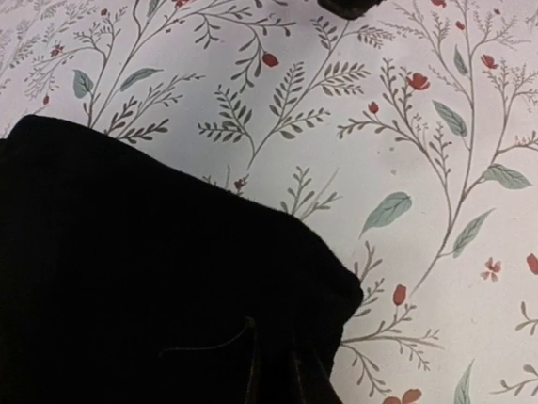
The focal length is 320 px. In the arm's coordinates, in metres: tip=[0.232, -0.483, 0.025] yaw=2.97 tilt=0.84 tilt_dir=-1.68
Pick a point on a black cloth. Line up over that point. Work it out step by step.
Black cloth: pixel (138, 285)
Where the gripper would land: (278, 336)
Error right in the picture ~ -0.057 m
Error up in the picture ~ 0.017 m
Picture right, in the arm's axes = (cos(yaw), sin(yaw)) = (cos(2.97), sin(2.97)) = (-0.985, 0.171)
Picture up, in the arm's axes = (-sin(yaw), cos(yaw)) = (-0.171, -0.985)
Move = error right * picture right + error up * picture up = -0.057 * (-0.985, 0.171) + 0.017 * (-0.171, -0.985) = (0.053, -0.026) m
Goal = tip + move = (0.232, -0.483) + (0.053, -0.026) = (0.285, -0.509) m
Length of the move = sqrt(0.053**2 + (-0.026)**2) = 0.059 m
Lined up before the move (within 0.02 m)? 0.059 >= 0.02, so no
